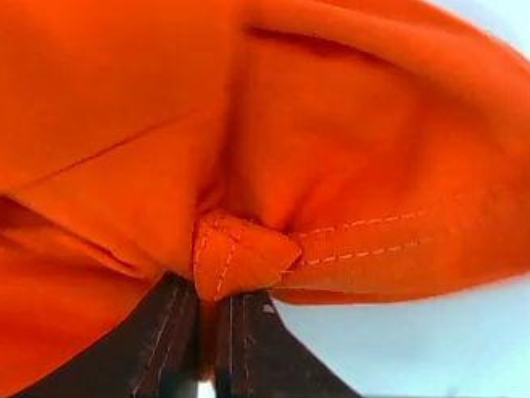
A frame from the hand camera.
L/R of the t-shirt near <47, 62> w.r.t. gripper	left
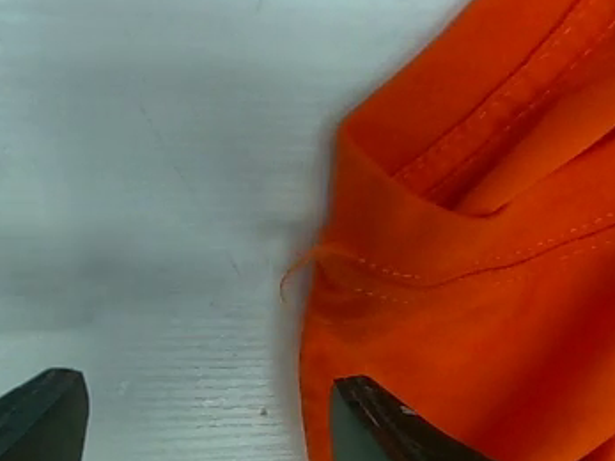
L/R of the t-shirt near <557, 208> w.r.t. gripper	right
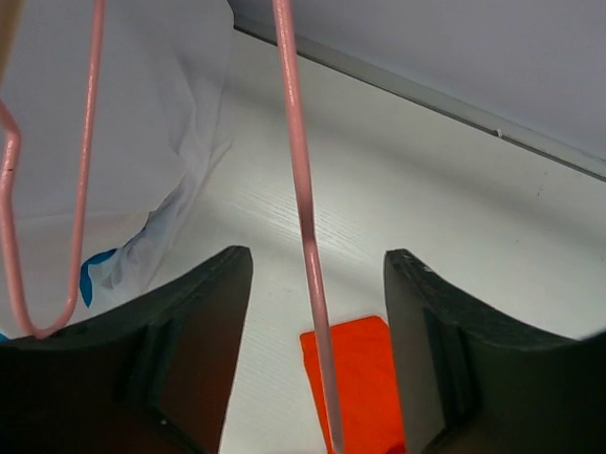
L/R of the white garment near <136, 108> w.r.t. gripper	left
